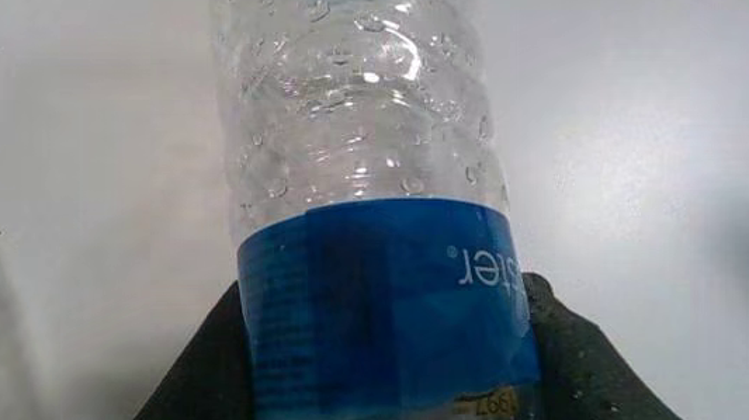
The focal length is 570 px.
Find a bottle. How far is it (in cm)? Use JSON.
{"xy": [364, 271], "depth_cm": 6.8}
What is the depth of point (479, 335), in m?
0.07
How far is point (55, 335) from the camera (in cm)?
16.0
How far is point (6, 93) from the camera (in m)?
0.20
